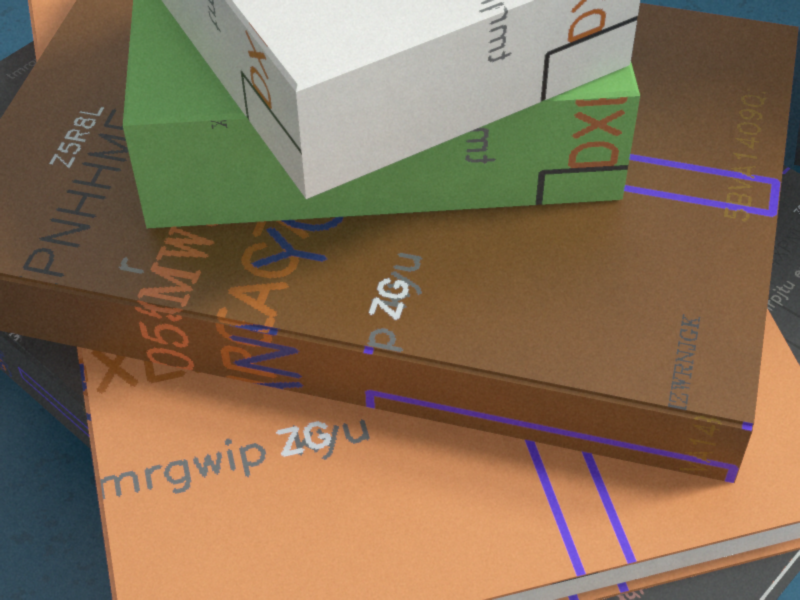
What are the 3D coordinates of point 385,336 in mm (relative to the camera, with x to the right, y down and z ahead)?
(-3, 7, 271)

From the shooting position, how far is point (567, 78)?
266 millimetres

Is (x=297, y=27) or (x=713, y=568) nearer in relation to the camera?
(x=297, y=27)

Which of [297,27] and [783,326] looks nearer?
[297,27]

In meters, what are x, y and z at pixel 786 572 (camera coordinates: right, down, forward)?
(0.085, 0.060, 0.298)

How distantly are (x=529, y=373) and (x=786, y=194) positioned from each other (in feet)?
0.367

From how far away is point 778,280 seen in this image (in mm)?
323

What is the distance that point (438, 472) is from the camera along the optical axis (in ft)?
0.901

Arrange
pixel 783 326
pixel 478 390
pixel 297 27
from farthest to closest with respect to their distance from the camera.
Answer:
1. pixel 783 326
2. pixel 478 390
3. pixel 297 27

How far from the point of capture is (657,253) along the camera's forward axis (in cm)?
28.5

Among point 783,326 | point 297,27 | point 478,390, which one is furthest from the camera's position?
point 783,326

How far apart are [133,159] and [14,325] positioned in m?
0.051

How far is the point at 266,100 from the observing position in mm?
248

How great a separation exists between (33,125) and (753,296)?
16.5 centimetres

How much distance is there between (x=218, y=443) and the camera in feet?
0.918

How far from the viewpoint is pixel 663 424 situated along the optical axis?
263 mm

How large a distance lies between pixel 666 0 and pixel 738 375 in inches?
7.64

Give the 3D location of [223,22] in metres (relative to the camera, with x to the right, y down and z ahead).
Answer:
(-0.033, -0.052, 0.253)

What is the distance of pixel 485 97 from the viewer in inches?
10.12

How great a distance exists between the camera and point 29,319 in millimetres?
292

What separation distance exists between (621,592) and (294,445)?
0.073 m

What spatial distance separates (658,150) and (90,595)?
0.160 meters
